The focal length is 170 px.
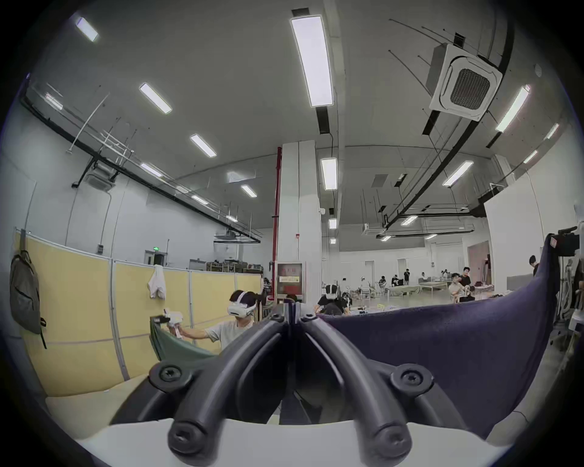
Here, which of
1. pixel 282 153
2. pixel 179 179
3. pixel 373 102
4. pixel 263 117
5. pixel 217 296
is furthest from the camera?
pixel 179 179

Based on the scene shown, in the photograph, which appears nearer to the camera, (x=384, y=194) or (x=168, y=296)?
(x=168, y=296)

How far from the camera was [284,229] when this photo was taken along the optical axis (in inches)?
166.91

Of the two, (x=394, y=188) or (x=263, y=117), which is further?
(x=394, y=188)

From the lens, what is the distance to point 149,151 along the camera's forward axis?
4473 mm

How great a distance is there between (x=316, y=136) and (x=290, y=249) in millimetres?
3399

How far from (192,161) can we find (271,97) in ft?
13.29

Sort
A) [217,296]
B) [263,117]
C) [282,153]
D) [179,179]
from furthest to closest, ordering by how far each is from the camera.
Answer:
[179,179]
[282,153]
[263,117]
[217,296]

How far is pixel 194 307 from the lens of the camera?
68.80 inches

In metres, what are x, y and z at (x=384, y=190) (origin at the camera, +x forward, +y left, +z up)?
(7.373, -4.408, 2.048)

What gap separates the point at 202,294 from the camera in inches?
76.32

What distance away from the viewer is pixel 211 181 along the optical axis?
245.20 inches

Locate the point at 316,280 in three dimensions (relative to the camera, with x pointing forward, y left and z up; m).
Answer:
(3.864, -0.562, -1.073)

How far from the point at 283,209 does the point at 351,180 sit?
393.1 cm

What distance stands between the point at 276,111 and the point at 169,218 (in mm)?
7829

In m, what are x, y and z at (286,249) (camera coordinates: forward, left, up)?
(4.103, 0.135, -0.378)

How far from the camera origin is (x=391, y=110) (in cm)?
320.1

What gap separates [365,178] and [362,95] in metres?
3.92

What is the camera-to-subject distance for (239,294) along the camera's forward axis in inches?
52.42

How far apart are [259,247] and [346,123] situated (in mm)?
8304

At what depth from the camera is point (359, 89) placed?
9.260ft

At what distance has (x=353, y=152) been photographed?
4.98 meters

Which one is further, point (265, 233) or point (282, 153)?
point (265, 233)
